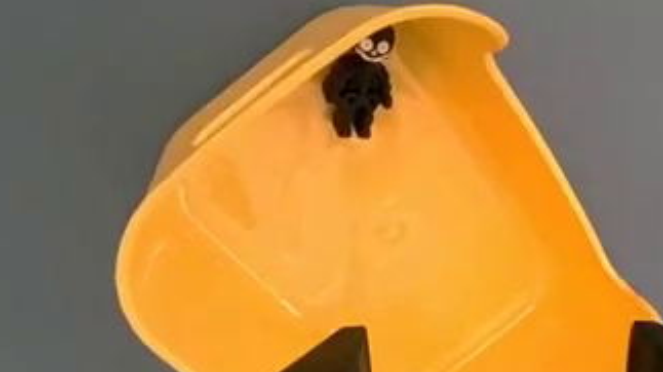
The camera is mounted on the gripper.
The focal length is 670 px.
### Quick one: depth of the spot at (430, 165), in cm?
21.3

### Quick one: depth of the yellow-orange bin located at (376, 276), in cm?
22.5

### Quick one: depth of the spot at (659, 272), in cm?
26.3

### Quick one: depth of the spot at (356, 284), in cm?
22.5

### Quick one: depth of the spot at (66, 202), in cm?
19.7

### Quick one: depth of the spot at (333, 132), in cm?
20.2

